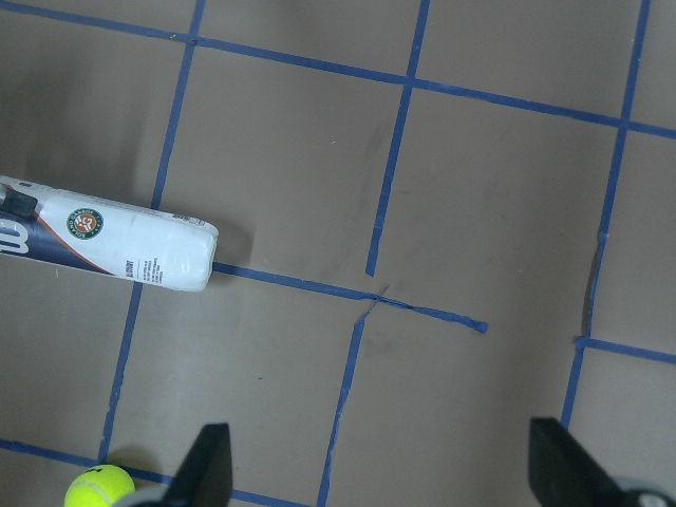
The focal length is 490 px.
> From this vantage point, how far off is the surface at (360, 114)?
53.1 cm
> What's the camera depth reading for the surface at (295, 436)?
52.9 cm
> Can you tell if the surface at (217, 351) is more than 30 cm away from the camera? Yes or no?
Yes
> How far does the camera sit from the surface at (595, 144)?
52.6 cm
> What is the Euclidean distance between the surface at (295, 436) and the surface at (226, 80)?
39.3 cm
